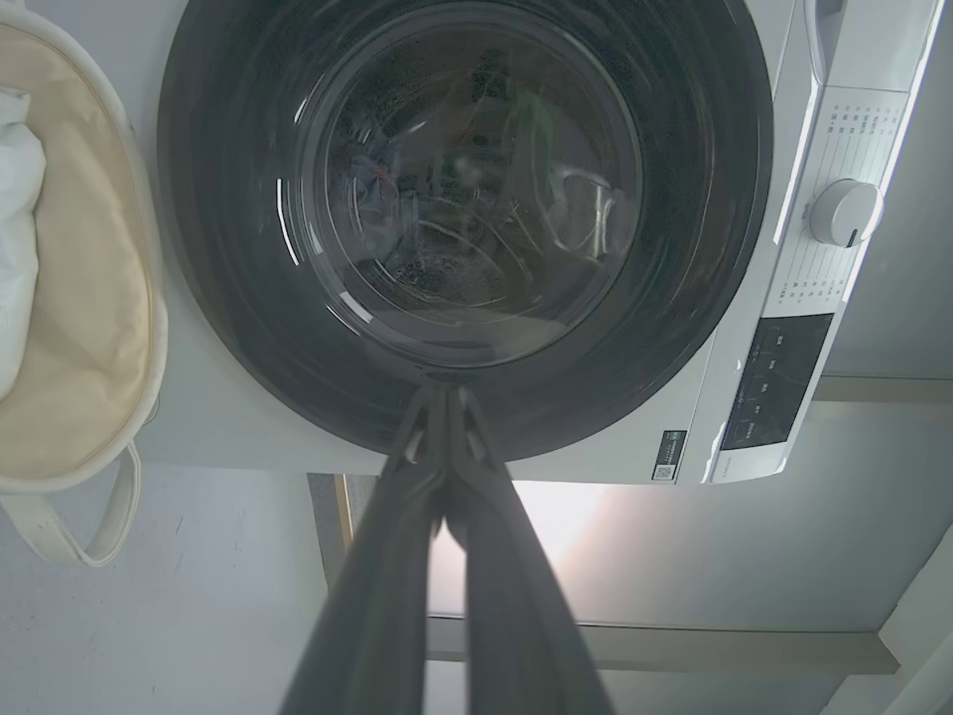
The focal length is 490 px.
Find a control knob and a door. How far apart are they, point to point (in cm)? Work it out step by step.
Control knob: pixel (847, 211), depth ≈ 43.1 cm
Door: pixel (221, 249), depth ≈ 42.6 cm
Offset across the image ≈ 56.5 cm
Depth offset = 43.1 − 42.6 = 0.5 cm
Distance = √(offset across the image² + depth offset²) = √(56.5² + 0.5²) = 56.5 cm
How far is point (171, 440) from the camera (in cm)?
58.6
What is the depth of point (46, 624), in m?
0.568
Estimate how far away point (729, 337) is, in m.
0.477
